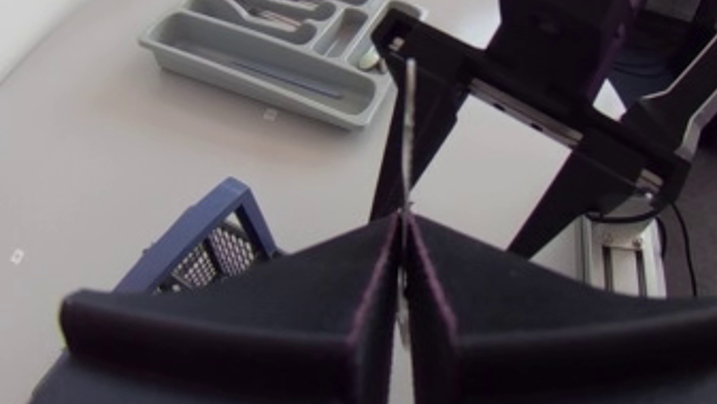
what depth is the spot at (147,271) at
[cm] -> 24.4 cm
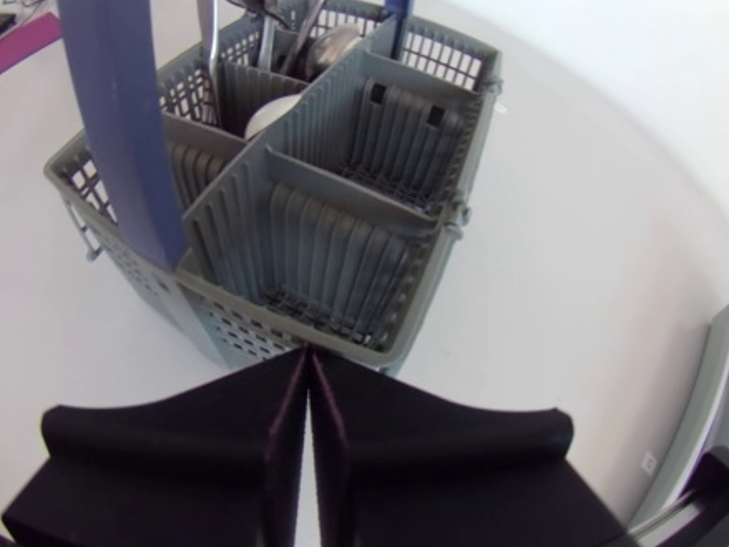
what depth is the spot at (601,138) at
[cm] -> 40.2 cm
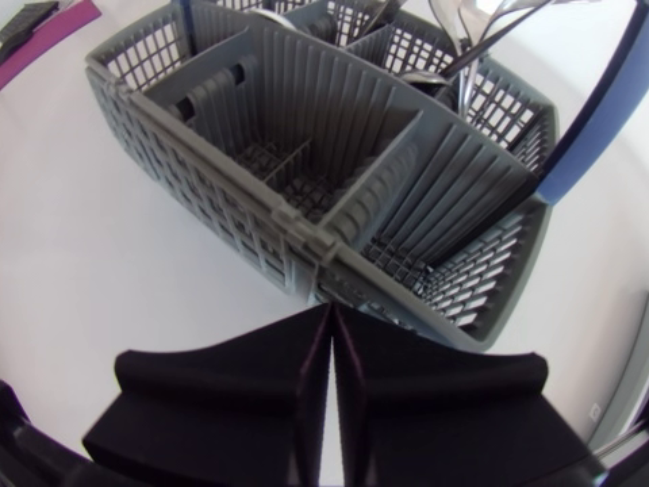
what depth is the spot at (515,202) at
[cm] -> 10.3 cm
